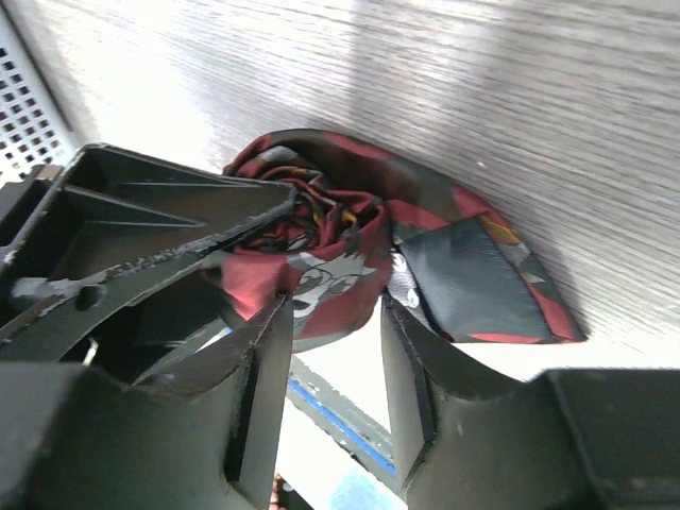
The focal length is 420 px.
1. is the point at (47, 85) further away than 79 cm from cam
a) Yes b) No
b)
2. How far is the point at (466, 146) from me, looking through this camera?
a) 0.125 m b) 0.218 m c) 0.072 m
a)
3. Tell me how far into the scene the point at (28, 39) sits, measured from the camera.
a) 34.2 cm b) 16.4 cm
a)
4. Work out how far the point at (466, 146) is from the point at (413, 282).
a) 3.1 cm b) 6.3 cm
b)
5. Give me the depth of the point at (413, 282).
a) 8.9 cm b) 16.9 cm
b)
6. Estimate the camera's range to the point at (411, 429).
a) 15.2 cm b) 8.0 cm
b)
